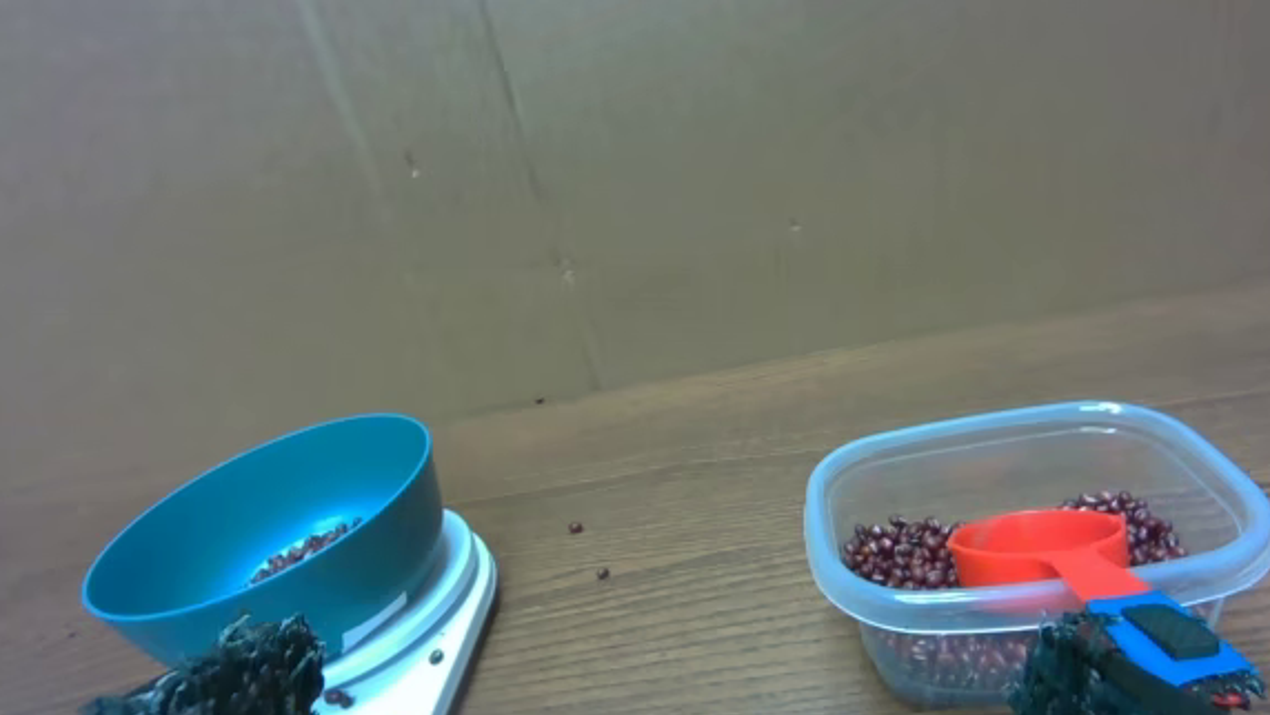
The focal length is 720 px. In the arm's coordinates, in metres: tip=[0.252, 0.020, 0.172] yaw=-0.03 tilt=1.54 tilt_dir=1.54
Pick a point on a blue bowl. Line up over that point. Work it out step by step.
Blue bowl: pixel (349, 469)
Going straight down, the gripper lands: below the picture
Offset right in the picture ≈ -0.233 m
Offset up in the picture ≈ 0.307 m
Picture right, in the arm's axes = (cos(yaw), sin(yaw)) = (cos(-0.03), sin(-0.03)) = (1.000, -0.030)
Picture up, in the arm's axes = (-sin(yaw), cos(yaw)) = (0.030, 1.000)
Move = offset right × picture right + offset up × picture up = -0.233 × (1.000, -0.030) + 0.307 × (0.030, 1.000) = (-0.224, 0.314) m
New position = tip + move = (0.252, 0.020) + (-0.224, 0.314) = (0.028, 0.334) m
Length of the move = √((-0.224)² + 0.314²) = 0.386 m
Lined up already (within 0.02 m)? 0.386 ≥ 0.02, so no
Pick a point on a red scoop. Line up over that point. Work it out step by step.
Red scoop: pixel (1009, 558)
Going straight down, the gripper lands: below the picture
Offset right in the picture ≈ 0.096 m
Offset up in the picture ≈ 0.138 m
Picture right, in the arm's axes = (cos(yaw), sin(yaw)) = (cos(-0.03), sin(-0.03)) = (1.000, -0.030)
Picture up, in the arm's axes = (-sin(yaw), cos(yaw)) = (0.030, 1.000)
Move = offset right × picture right + offset up × picture up = 0.096 × (1.000, -0.030) + 0.138 × (0.030, 1.000) = (0.100, 0.135) m
New position = tip + move = (0.252, 0.020) + (0.100, 0.135) = (0.352, 0.155) m
Length of the move = √(0.100² + 0.135²) = 0.168 m
Lined up already (within 0.02 m)? 0.168 ≥ 0.02, so no
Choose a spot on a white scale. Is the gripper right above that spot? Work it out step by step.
White scale: pixel (398, 669)
Going straight down, the gripper lands: below the picture
Offset right in the picture ≈ -0.177 m
Offset up in the picture ≈ 0.184 m
Picture right, in the arm's axes = (cos(yaw), sin(yaw)) = (cos(-0.03), sin(-0.03)) = (1.000, -0.030)
Picture up, in the arm's axes = (-sin(yaw), cos(yaw)) = (0.030, 1.000)
Move = offset right × picture right + offset up × picture up = -0.177 × (1.000, -0.030) + 0.184 × (0.030, 1.000) = (-0.171, 0.189) m
New position = tip + move = (0.252, 0.020) + (-0.171, 0.189) = (0.081, 0.209) m
Length of the move = √((-0.171)² + 0.189²) = 0.255 m
Lined up (within 0.02 m)? 0.255 ≥ 0.02, so no
